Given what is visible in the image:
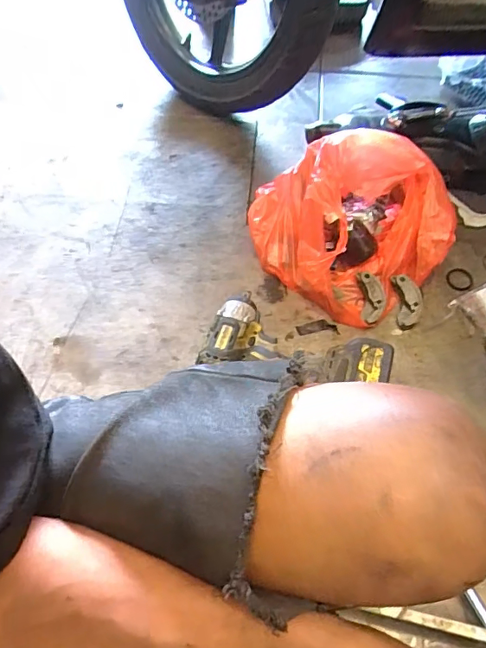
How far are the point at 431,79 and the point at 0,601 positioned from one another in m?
1.193

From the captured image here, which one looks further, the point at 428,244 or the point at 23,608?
the point at 428,244

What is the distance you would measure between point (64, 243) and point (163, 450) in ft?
2.213

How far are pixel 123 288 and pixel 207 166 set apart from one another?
0.308 metres

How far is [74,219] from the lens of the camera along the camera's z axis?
34.68 inches

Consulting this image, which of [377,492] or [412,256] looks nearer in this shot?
[377,492]

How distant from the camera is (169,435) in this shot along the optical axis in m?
0.277

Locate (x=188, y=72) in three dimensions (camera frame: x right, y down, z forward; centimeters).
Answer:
(-10.9, -50.8, 98.6)

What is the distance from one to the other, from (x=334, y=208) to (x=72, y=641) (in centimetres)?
64.9

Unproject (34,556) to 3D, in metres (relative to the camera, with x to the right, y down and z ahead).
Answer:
(-0.112, 0.125, 0.261)

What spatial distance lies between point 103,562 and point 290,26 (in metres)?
0.830

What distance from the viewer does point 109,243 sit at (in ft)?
2.798

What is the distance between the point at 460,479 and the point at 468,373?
0.555m

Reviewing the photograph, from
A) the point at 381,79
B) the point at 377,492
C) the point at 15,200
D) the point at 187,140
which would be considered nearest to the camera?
the point at 377,492

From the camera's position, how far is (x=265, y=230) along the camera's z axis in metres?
0.822

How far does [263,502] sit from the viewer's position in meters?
0.245

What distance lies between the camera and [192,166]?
94.3 cm

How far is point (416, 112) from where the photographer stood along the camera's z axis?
899 millimetres

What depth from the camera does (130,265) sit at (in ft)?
2.713

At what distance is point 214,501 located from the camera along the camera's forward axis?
25.1 cm

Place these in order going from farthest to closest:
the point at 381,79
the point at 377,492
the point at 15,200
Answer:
the point at 381,79
the point at 15,200
the point at 377,492

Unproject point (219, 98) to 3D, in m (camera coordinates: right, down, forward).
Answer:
(-0.047, -0.445, 0.967)

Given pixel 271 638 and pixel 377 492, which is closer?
pixel 377 492
